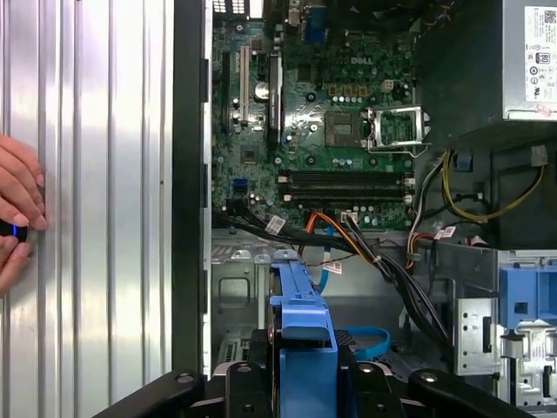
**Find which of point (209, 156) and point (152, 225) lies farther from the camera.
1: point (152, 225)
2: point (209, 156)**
1: point (152, 225)

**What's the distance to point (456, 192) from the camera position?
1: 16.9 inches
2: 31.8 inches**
1: 16.9 inches

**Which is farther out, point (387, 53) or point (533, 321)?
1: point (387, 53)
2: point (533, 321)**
1: point (387, 53)

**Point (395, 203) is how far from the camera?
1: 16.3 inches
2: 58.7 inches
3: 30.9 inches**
1: 16.3 inches

